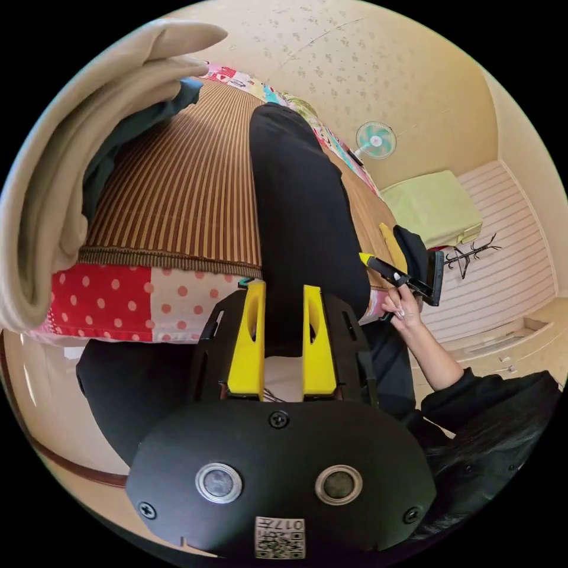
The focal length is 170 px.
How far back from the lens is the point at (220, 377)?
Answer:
6.3 cm
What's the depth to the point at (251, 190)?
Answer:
21.1 cm
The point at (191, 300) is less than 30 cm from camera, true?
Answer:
yep
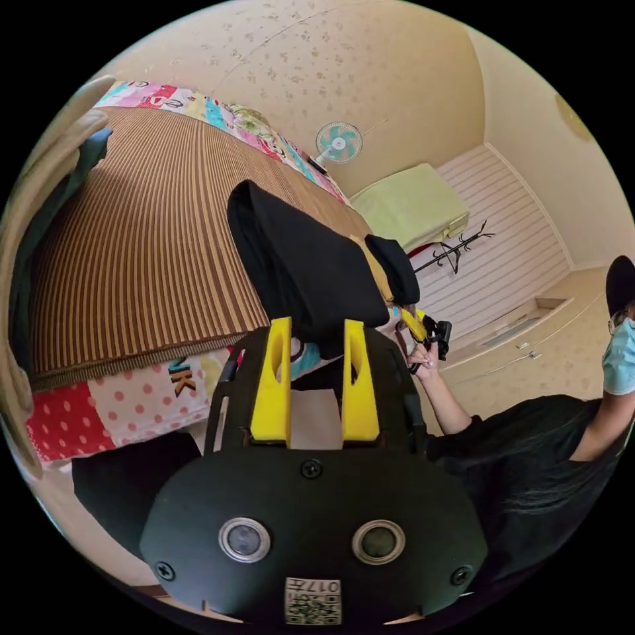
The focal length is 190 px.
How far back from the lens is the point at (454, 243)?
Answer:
183.3 cm
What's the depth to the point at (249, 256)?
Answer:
24.9 cm
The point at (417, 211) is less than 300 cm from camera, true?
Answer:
yep
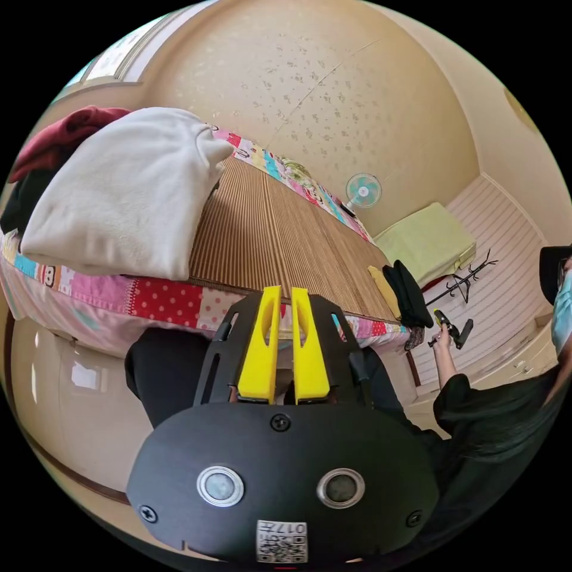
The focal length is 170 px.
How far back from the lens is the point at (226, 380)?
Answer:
6.3 cm
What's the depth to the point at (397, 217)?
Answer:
190.9 cm
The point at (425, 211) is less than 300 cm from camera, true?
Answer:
yep
